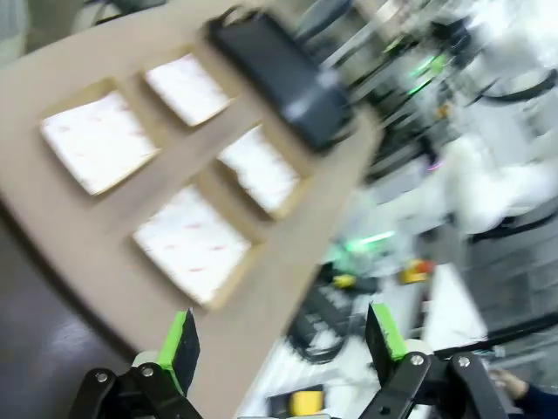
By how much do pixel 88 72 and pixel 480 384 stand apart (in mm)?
554

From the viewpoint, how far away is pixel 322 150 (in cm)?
66.2

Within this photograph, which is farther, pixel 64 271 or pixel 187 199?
pixel 187 199

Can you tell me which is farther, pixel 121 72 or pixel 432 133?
pixel 432 133

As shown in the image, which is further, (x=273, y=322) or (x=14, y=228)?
(x=273, y=322)

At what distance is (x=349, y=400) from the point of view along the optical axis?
2.134 feet

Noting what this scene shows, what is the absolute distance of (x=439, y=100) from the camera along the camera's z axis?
2164mm

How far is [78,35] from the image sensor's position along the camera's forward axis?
1.316 feet

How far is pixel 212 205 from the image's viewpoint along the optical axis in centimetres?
45.8

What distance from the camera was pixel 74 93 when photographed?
37.1 centimetres

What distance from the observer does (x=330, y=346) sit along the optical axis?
68.0cm

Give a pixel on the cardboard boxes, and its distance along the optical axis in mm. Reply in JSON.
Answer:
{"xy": [193, 244], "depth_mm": 417}

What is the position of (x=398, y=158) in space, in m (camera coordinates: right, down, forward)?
(0.895, -0.415, 2.242)

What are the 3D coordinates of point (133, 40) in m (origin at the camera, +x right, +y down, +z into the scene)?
(-0.261, -0.311, 0.468)

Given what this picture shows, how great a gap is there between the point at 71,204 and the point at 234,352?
28.4 cm

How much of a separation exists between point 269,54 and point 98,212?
1.774 ft

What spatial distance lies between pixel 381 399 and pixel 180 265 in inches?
14.08

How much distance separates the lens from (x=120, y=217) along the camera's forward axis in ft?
1.198
